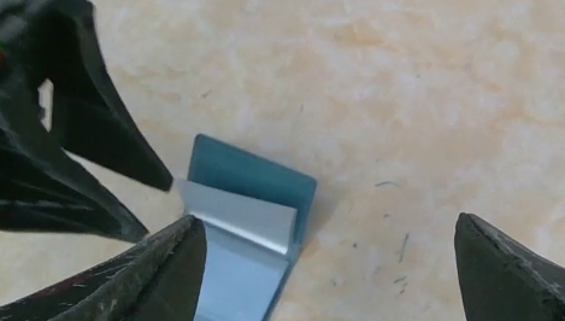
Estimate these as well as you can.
From the camera, how far is the surface at (336, 173)? Roughly is fine.
I'd estimate 443mm.
Find out if the surface at (262, 168) is farther than 200mm from the camera
yes
Roughly how far is the surface at (336, 173) from the surface at (463, 177) in the actual scene? Roughly is fine.
107mm
